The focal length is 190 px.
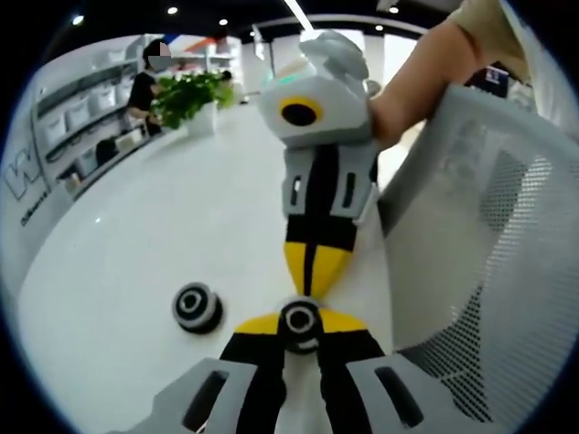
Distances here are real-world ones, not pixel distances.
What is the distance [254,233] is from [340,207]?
114 millimetres

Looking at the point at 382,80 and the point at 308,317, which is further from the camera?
the point at 382,80

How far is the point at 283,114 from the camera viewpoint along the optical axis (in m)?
0.114

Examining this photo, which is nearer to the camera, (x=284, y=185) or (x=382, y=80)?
(x=284, y=185)

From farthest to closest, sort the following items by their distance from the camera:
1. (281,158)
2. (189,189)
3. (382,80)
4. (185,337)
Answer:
(382,80) > (281,158) > (189,189) > (185,337)

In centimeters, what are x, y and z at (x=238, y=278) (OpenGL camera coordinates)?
(-4.8, -5.7, -16.9)

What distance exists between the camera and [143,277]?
0.173 metres

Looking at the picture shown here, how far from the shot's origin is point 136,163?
2.023 feet

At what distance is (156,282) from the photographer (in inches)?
6.64

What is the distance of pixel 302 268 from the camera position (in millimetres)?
141

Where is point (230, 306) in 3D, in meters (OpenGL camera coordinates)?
(-0.051, -0.075, -0.147)

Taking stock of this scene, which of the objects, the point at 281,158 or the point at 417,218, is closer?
the point at 417,218

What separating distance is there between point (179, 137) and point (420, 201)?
998mm

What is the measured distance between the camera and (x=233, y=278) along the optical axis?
17.0cm

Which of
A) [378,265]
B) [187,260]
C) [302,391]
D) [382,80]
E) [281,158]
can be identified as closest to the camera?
[302,391]

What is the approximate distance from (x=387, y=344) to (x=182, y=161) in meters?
0.570

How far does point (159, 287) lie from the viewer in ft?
0.538

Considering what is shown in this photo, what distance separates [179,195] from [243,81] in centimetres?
497.4

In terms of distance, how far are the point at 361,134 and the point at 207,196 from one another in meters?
0.251

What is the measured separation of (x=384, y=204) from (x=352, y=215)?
13.8 cm

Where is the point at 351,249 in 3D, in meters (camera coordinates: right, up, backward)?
(0.044, -0.023, -0.131)

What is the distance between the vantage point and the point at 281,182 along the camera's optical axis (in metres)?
0.299

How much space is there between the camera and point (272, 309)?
142 millimetres
